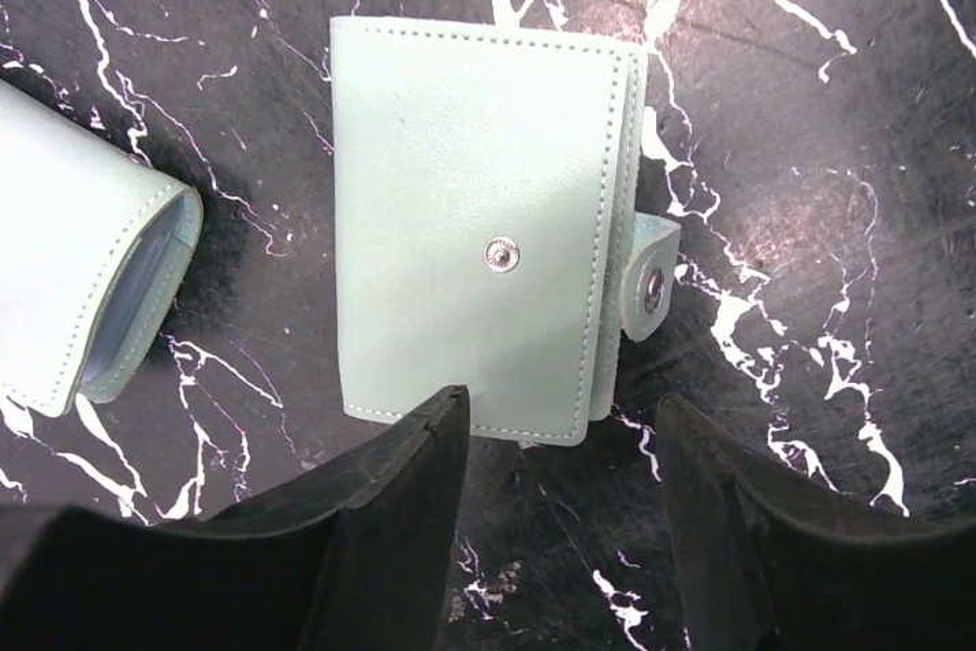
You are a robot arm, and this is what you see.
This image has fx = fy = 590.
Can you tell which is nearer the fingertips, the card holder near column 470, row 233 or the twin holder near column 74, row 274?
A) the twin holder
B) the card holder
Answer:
B
